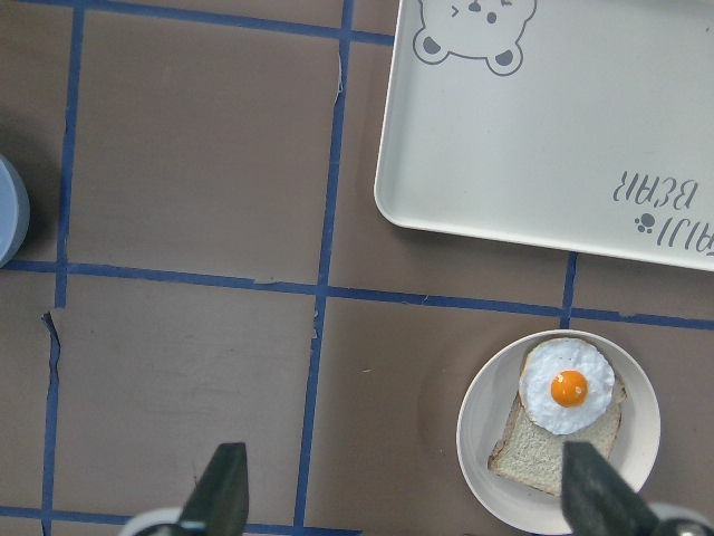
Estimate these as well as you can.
To land the fingertips on the bread, translate the gripper 5.7 in to the right, 6.3 in down and 12.7 in forward.
In the gripper's forward direction, the gap from the tips to the fried egg measures 12.3 in.
For the fingertips to be even with the plate at 531,510, the arm must advance 12.9 in.
